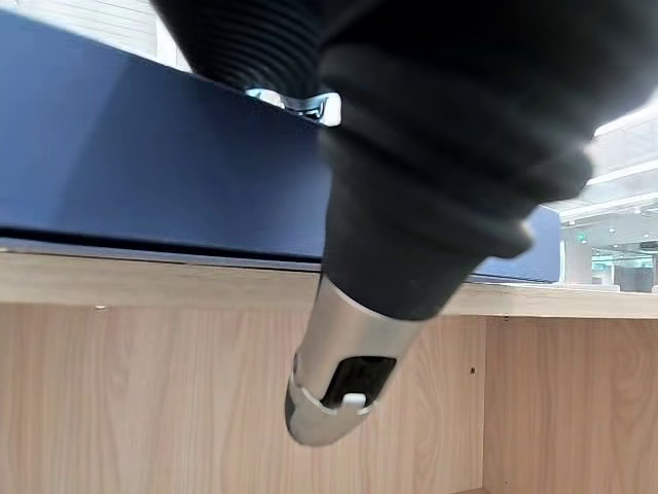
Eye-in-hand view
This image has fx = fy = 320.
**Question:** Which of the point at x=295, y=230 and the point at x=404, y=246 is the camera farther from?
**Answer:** point at x=295, y=230

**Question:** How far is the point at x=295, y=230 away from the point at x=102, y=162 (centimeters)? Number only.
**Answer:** 4.6

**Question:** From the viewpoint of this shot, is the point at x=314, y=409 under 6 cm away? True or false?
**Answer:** False

